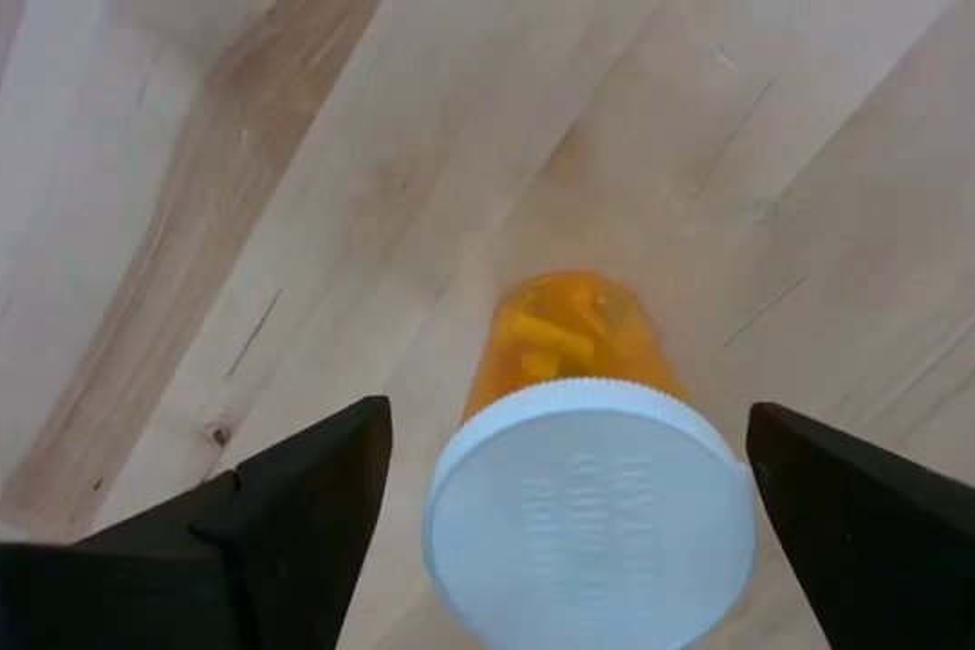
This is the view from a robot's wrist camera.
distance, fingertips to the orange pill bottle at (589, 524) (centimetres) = 3.6
